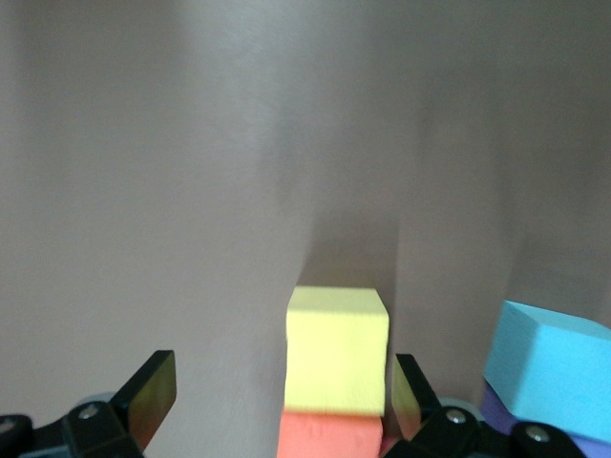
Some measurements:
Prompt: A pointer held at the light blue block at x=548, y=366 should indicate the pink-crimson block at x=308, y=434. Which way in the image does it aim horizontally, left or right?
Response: left

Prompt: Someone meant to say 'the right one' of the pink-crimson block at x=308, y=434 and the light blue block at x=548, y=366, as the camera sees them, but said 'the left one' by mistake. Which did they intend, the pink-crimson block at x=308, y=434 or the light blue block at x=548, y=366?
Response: the light blue block

